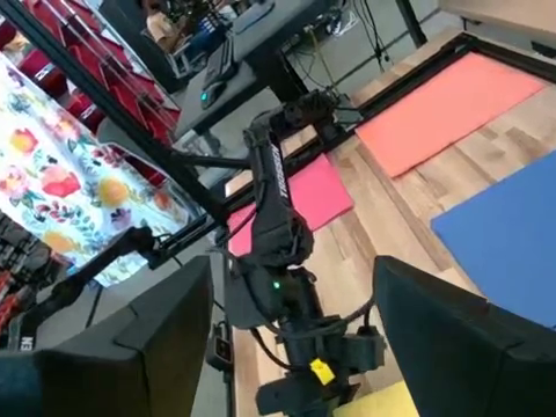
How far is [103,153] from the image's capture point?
243.6 centimetres

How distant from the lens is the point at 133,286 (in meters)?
2.786

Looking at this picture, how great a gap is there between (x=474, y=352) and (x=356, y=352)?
371 millimetres

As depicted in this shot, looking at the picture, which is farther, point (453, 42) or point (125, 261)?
point (125, 261)

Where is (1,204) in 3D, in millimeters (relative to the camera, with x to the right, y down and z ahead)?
(-1864, -27, 2465)

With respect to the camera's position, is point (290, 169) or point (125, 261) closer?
point (290, 169)

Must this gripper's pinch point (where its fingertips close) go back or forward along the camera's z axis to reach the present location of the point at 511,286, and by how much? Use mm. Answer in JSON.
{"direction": "forward", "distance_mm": 380}

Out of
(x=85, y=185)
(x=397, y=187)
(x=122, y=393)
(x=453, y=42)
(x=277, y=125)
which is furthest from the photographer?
(x=85, y=185)

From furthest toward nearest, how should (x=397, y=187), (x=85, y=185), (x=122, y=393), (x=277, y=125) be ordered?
(x=85, y=185), (x=397, y=187), (x=277, y=125), (x=122, y=393)

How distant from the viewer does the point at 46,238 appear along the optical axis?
2.616 metres

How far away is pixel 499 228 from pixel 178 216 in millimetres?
2510

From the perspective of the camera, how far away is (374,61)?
9.598ft

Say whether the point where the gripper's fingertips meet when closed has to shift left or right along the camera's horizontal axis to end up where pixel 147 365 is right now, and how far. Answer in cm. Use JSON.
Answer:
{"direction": "left", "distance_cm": 2.7}

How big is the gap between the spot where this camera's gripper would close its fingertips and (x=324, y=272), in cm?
60.2

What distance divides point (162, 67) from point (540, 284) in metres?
3.672

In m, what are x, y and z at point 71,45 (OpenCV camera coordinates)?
(-1.361, -1.069, 2.422)

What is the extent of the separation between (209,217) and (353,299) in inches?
21.60

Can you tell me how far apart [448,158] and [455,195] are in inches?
3.79

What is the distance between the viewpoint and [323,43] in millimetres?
3671

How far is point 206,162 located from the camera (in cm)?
93.3

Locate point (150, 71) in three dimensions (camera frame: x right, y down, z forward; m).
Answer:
(-1.178, -1.259, 3.423)

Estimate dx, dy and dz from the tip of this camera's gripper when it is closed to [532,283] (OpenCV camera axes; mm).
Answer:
(310, 74, 368)

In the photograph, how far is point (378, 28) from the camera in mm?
3218

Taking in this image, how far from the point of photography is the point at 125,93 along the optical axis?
8.792 feet

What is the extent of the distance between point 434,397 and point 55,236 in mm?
3019

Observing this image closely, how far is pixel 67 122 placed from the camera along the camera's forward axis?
7.510 ft

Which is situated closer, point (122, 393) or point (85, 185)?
point (122, 393)
